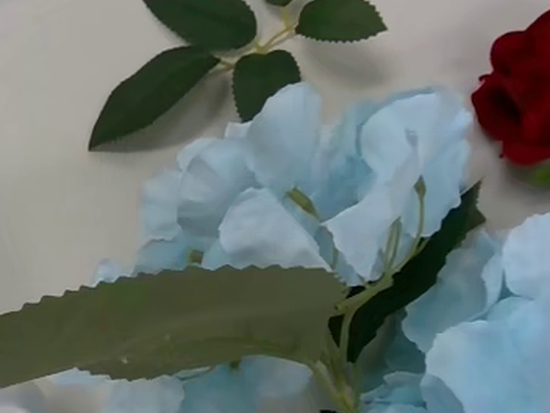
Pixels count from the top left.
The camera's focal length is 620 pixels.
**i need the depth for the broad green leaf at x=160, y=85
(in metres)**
Around 0.302 metres

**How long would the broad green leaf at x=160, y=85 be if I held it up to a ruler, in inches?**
Around 2.8 inches

